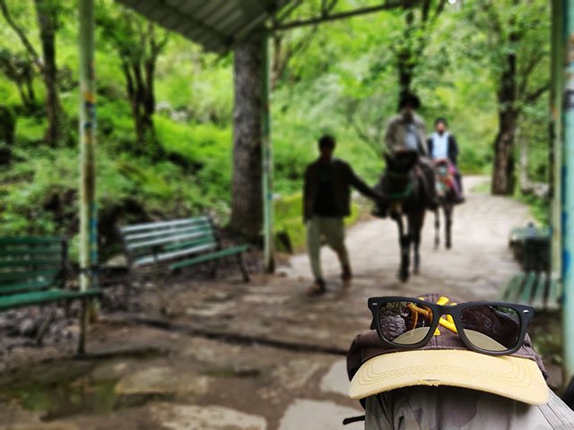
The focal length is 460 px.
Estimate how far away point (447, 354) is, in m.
0.90
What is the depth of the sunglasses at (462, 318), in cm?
96.1
